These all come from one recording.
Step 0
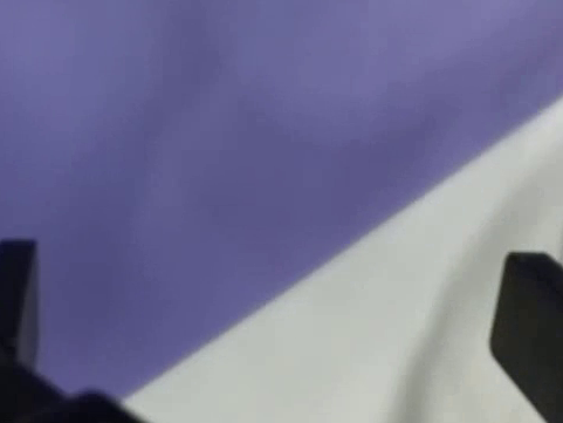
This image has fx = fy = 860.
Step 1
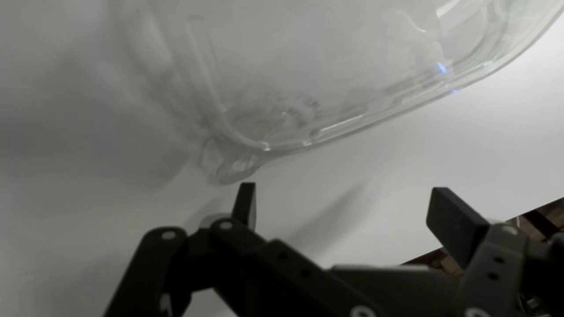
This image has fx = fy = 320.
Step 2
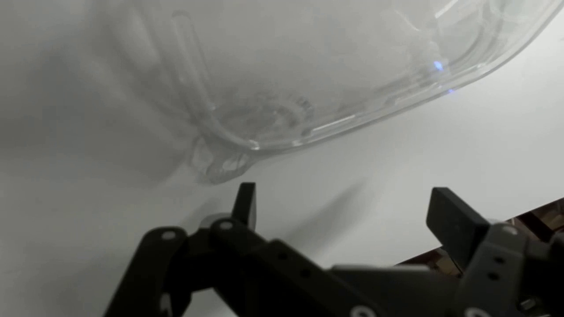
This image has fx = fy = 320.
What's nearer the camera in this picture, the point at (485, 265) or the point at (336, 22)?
the point at (485, 265)
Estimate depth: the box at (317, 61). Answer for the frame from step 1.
5.9 inches
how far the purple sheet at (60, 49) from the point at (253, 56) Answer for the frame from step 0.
1.7 inches
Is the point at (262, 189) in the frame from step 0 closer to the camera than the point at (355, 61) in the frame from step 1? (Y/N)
N
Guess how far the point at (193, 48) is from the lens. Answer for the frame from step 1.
5.1 inches
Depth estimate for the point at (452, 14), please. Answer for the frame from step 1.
6.2 inches
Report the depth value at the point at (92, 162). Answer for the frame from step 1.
5.8 inches
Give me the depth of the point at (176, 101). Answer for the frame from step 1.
5.6 inches
